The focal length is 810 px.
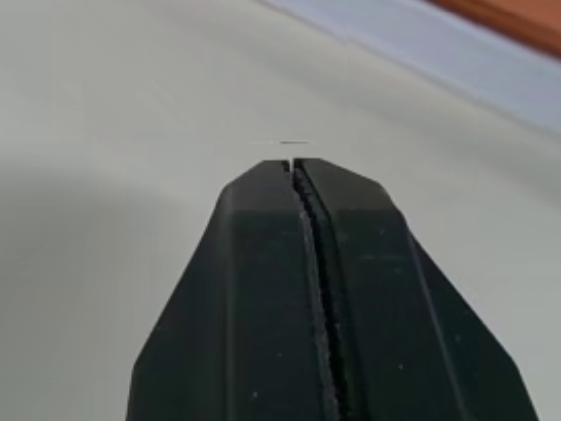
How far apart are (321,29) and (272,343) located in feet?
0.500

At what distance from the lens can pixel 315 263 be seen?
0.239 ft

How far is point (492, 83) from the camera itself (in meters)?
0.197

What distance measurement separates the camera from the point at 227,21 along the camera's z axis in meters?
0.200

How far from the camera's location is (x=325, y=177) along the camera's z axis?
0.086 m

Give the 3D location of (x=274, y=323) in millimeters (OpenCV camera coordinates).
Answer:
(-1, 9, 66)

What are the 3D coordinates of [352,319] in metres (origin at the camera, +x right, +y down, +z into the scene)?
(0.006, 0.008, 0.067)

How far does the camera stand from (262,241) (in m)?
0.074

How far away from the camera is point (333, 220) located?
7.6 cm

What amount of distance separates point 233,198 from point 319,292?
1.6 centimetres

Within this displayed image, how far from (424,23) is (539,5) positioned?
29 millimetres

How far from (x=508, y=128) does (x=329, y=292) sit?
0.478ft

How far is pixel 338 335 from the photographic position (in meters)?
0.066

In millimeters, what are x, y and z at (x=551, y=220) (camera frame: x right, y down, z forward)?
(61, 2, 192)

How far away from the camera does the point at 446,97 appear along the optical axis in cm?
20.4

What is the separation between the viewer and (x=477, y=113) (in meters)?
0.203
